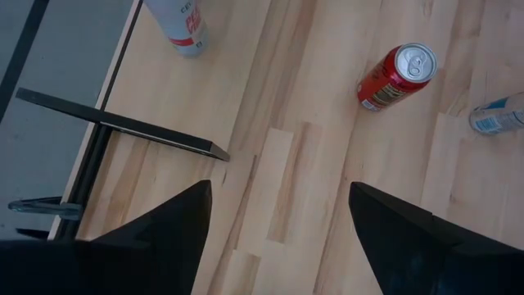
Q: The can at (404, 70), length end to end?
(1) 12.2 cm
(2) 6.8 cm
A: (1) 12.2 cm
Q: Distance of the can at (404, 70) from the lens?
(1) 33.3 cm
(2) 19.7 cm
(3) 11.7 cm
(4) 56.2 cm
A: (1) 33.3 cm
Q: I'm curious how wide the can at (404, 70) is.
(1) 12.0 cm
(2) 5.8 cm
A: (2) 5.8 cm
